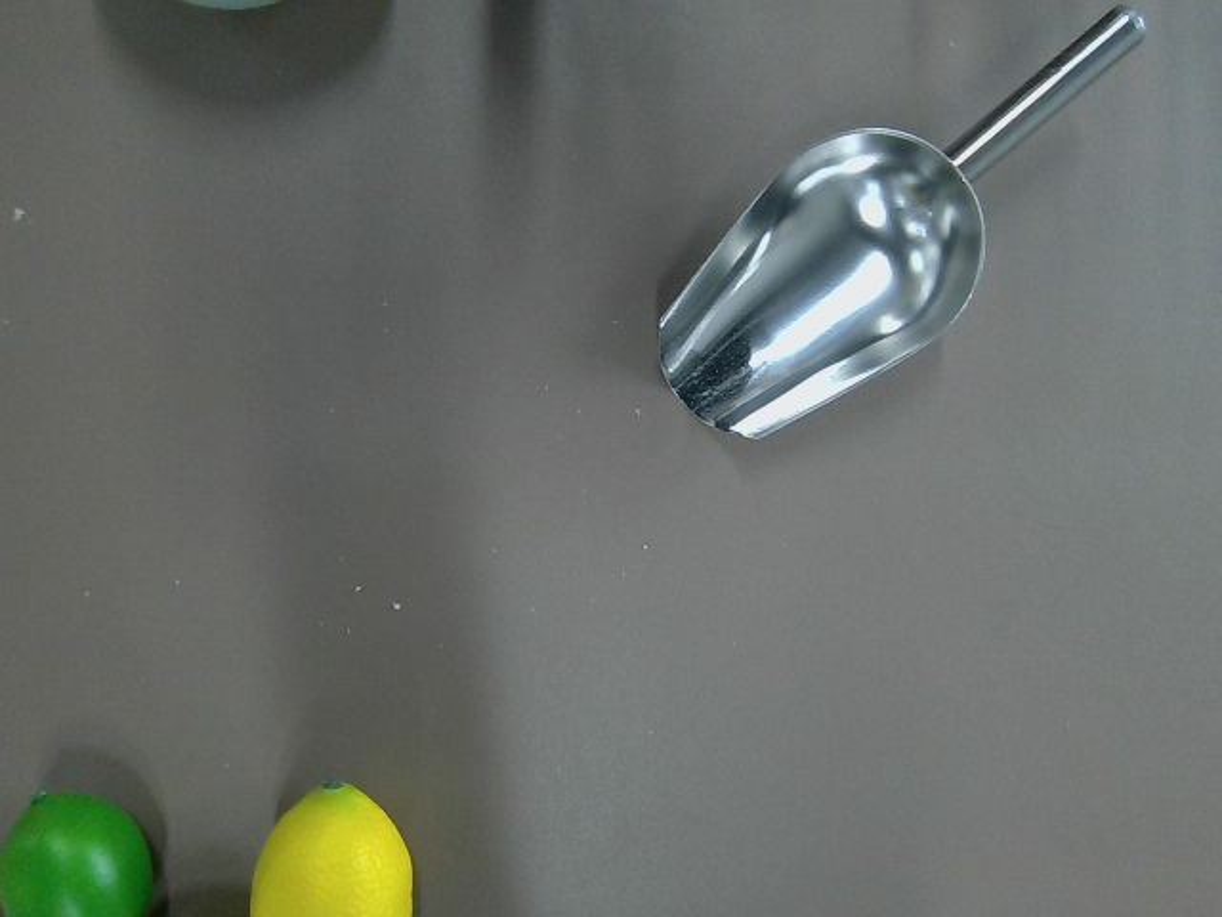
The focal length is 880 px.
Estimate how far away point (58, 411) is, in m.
0.403
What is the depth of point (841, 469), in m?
0.415
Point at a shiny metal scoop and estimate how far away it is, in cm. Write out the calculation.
Position in the image: (831, 277)
Edge pixels: (841, 134), (977, 279)
Span in pixels = sqrt((977 - 841)**2 + (279 - 134)**2) = 199 px
True span ~ 8.5 cm
Depth = focal length * true span / span in pixels = 880 * 8.5 / 199 = 37.6 cm
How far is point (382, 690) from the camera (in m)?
0.410
